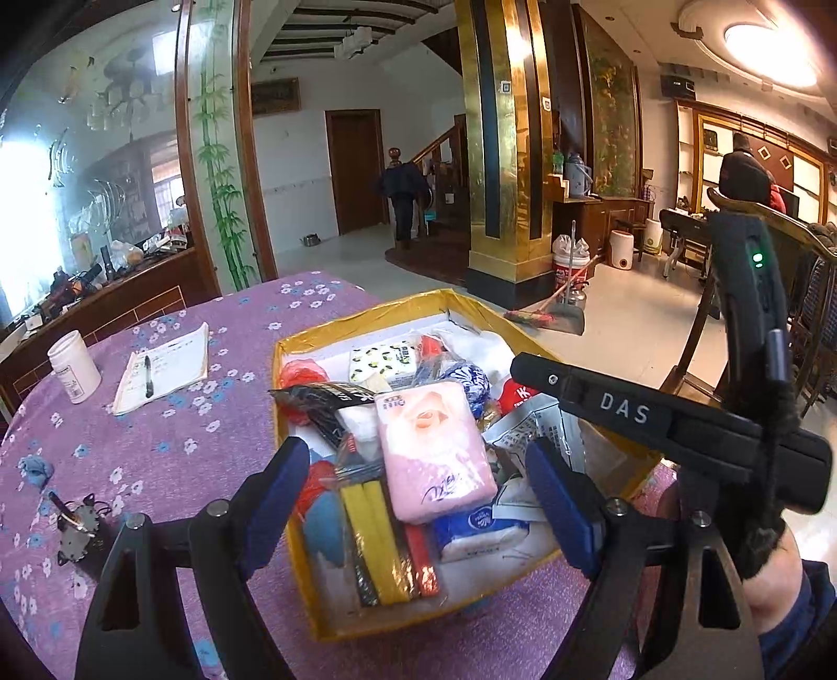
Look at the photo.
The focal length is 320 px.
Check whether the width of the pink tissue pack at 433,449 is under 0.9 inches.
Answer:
No.
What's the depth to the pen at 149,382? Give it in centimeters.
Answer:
35.9 centimeters.
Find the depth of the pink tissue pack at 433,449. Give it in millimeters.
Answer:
170 millimeters.
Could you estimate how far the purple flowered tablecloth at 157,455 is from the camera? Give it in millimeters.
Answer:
248 millimeters.
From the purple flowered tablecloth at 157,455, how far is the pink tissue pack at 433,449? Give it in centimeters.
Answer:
30.4 centimeters.
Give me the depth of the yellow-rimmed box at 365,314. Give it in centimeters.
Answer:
37.7 centimeters.
